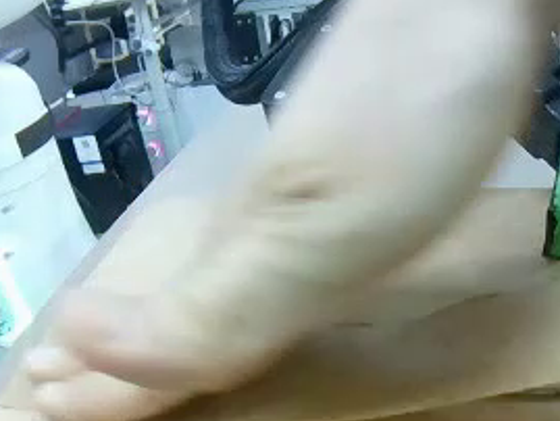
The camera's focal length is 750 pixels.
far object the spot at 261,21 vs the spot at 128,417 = spot at 261,21
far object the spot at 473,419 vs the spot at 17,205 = spot at 17,205
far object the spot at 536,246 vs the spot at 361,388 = spot at 536,246
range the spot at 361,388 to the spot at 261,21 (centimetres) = 193.1
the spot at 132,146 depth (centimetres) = 217.0
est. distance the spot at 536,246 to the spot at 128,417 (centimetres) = 15.0
